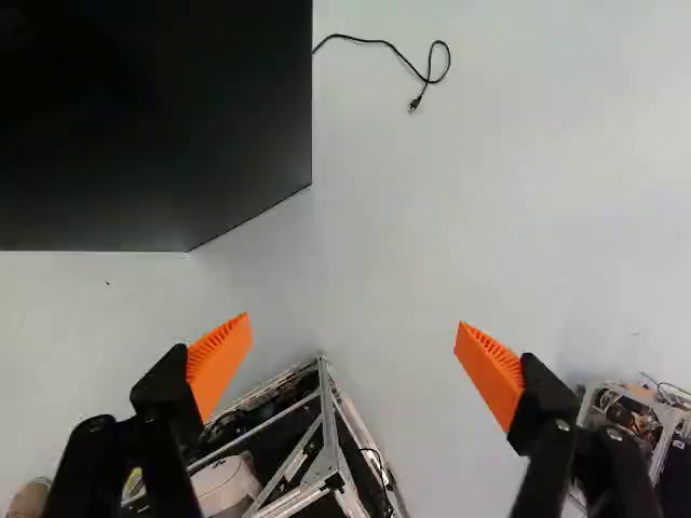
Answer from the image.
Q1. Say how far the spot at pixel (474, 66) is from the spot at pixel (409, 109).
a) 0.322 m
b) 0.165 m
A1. a) 0.322 m

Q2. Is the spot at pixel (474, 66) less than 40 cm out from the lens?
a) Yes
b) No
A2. b) No

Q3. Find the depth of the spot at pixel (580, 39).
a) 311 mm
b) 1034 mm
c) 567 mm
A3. b) 1034 mm

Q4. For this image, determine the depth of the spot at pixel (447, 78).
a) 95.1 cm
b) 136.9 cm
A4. a) 95.1 cm

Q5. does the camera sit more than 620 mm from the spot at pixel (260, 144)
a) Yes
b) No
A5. b) No

